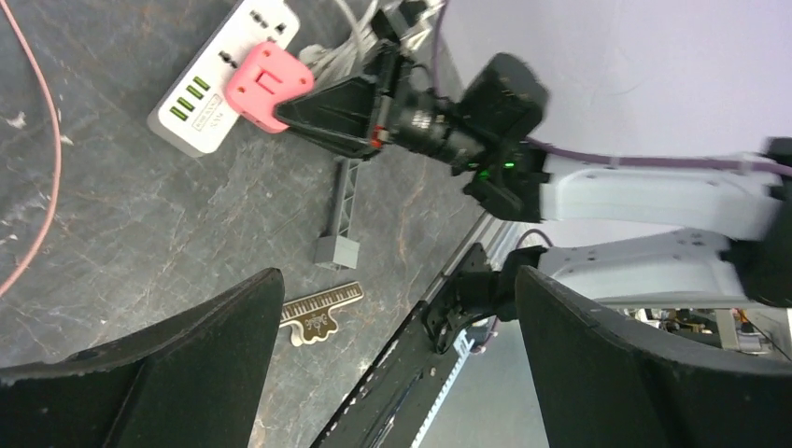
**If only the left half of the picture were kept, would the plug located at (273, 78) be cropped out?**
no

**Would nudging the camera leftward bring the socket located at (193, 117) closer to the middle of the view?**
yes

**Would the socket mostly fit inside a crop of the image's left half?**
yes

